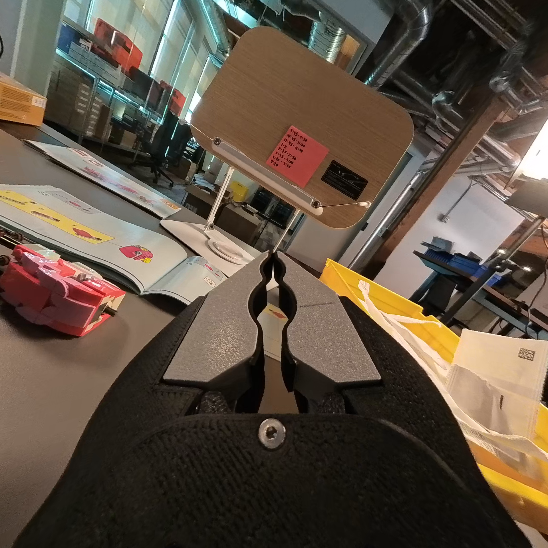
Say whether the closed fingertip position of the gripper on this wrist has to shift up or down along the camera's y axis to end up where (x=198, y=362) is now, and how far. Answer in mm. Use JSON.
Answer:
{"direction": "down", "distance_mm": 40}

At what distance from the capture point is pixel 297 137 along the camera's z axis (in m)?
0.389

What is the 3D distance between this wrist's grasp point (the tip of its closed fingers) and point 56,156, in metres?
0.472

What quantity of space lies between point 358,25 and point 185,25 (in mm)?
4325

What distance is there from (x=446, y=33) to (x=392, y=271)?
3.306 metres

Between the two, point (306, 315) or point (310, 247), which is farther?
point (310, 247)

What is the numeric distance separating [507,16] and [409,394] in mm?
3479

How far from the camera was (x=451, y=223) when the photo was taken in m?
4.538

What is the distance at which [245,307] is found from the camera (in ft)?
0.297

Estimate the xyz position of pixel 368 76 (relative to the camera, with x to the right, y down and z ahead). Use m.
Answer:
(1.139, -2.382, 2.775)

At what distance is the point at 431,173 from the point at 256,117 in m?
2.957

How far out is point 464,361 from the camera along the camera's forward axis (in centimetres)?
28.6

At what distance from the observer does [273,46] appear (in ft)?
1.279

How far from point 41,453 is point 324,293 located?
0.480 feet

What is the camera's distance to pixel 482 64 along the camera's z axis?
2446 millimetres

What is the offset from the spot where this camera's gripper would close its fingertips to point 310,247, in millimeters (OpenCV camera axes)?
(669, -473, 4037)

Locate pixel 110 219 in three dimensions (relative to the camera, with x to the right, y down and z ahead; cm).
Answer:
(-22.3, -7.4, 31.3)

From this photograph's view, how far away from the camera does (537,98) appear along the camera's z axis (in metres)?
2.002

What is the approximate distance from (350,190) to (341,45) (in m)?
4.283

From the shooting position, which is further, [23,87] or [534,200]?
[534,200]

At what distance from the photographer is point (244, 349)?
0.242 feet

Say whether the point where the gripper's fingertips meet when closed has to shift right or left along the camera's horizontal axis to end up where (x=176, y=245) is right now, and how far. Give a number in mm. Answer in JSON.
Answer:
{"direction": "left", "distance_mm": 139}

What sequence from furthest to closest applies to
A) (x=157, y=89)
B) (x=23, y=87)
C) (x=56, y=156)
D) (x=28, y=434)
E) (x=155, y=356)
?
(x=157, y=89) > (x=23, y=87) > (x=56, y=156) > (x=28, y=434) > (x=155, y=356)

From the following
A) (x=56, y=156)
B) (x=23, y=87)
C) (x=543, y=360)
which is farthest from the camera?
(x=23, y=87)

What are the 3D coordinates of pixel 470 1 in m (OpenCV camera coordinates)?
(1.608, -2.233, 1.884)

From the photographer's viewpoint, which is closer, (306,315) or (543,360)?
(306,315)

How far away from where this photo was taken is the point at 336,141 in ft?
1.272
